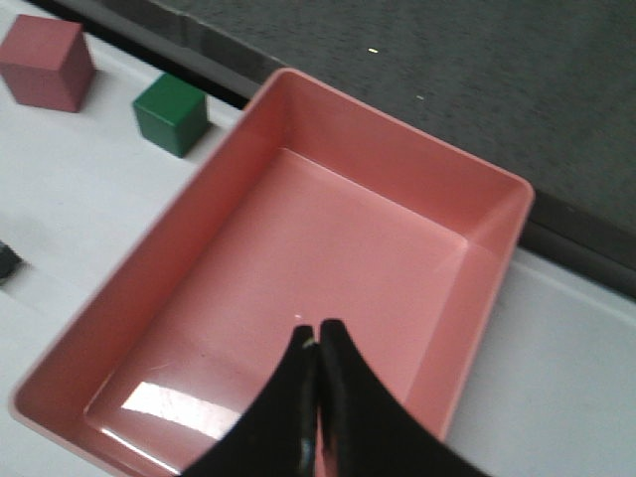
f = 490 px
How far off is the surface at (397, 151) from the surface at (387, 199) in millimeters? Answer: 73
What is the distance between the camera and the surface at (347, 79) in millimeters? Answer: 437
how far is the surface at (323, 313) from the surface at (347, 79) in real life
Use millimeters. Answer: 209
What's the distance from my viewpoint to the surface at (476, 256) in millimeters? Answer: 435
Judge whether the surface at (167, 168) lies more than 280 mm away from the camera. (yes/no) Answer: yes
